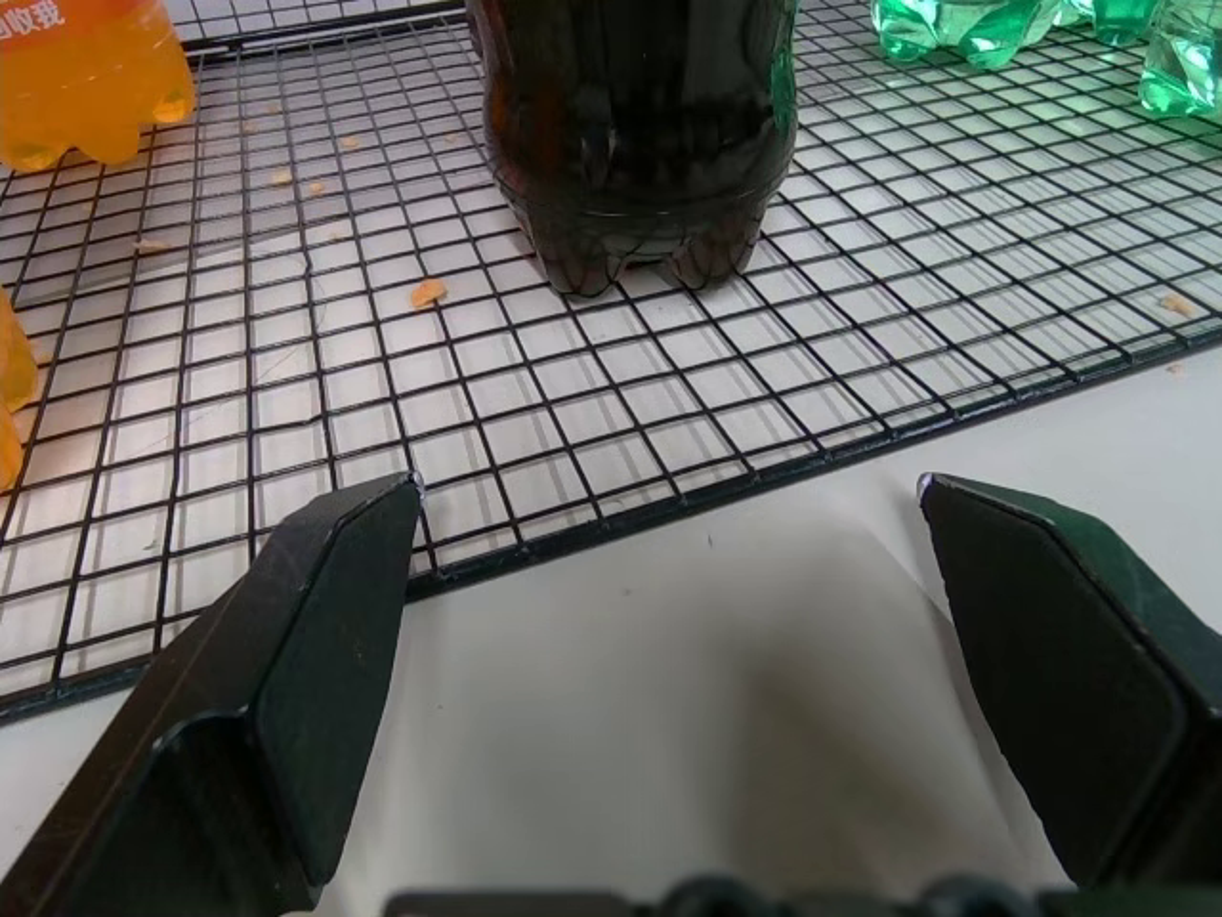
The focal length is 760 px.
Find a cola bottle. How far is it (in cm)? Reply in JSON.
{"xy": [642, 115], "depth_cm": 13.1}
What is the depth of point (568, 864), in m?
0.086
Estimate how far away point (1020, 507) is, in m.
0.083
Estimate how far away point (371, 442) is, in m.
0.131
